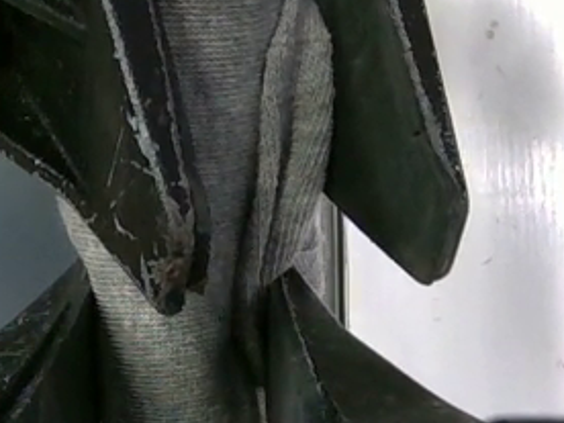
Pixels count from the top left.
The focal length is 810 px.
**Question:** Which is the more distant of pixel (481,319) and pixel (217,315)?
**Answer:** Pixel (481,319) is more distant.

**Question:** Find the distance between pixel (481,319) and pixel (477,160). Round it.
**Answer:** Around 8 centimetres, point to point.

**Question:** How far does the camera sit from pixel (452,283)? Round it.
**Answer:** The camera is 41 centimetres from pixel (452,283).

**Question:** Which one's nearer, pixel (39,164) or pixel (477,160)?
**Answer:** Should be pixel (39,164).

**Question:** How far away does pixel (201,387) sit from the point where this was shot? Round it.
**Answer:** That's 13 centimetres.

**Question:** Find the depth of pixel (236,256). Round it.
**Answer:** About 13 centimetres.

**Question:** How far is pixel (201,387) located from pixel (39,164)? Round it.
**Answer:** Estimated: 4 centimetres.

